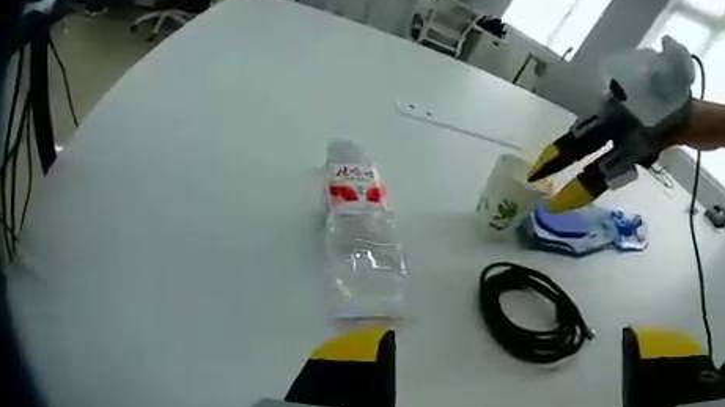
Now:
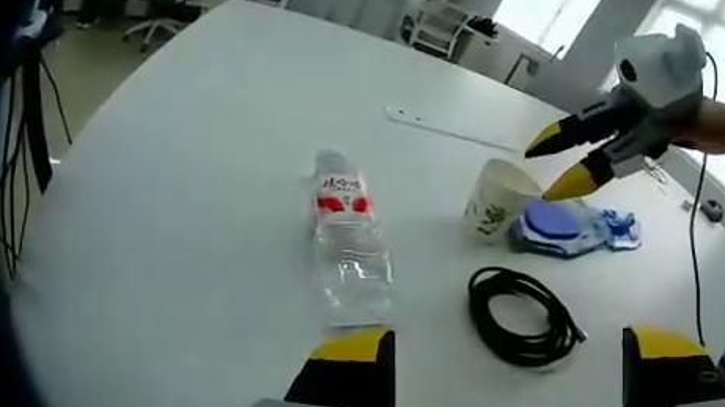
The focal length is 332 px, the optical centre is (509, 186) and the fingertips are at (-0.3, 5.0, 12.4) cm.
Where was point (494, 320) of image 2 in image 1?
[504, 315]
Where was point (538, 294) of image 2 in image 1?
[548, 291]
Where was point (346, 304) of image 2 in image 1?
[358, 294]
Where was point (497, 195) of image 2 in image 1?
[510, 190]
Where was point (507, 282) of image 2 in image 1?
[517, 277]
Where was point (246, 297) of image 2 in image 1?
[254, 287]
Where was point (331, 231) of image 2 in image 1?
[343, 221]
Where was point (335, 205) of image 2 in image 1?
[349, 194]
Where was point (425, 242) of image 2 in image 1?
[437, 236]
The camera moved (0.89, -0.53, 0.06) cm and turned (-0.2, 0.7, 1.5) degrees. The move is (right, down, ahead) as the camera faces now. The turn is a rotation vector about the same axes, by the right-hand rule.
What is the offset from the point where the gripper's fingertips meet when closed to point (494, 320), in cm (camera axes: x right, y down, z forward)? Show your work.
In image 1: (504, 315)
Lens distortion: small
Without the rotation = (504, 315) rotated by (0.2, -0.7, -1.5) degrees = (503, 314)
Shift in x = 503 - 494 = 9 px, too small to triangulate
Estimated depth ~ 27.9 cm
Right of the camera ~ -1.3 cm
Down from the camera ~ 11.9 cm
From the fingertips = (right, down, depth) - fingertips = (-1.3, 11.9, 27.9) - (-0.3, 5.0, 12.4) = (-1.0, 6.9, 15.5) cm
Would closing now pinch that exact spot? no
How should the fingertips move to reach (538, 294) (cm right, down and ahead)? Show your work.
In image 1: (548, 291)
Lens distortion: small
Without the rotation = (548, 291) rotated by (0.2, -0.7, -1.5) degrees = (547, 289)
Shift in x = 547 - 538 = 9 px, too small to triangulate
Estimated depth ~ 33.5 cm
Right of the camera ~ 3.1 cm
Down from the camera ~ 11.3 cm
From the fingertips = (right, down, depth) - fingertips = (3.1, 11.3, 33.5) - (-0.3, 5.0, 12.4) = (3.4, 6.3, 21.1) cm
Would closing now pinch that exact spot? no
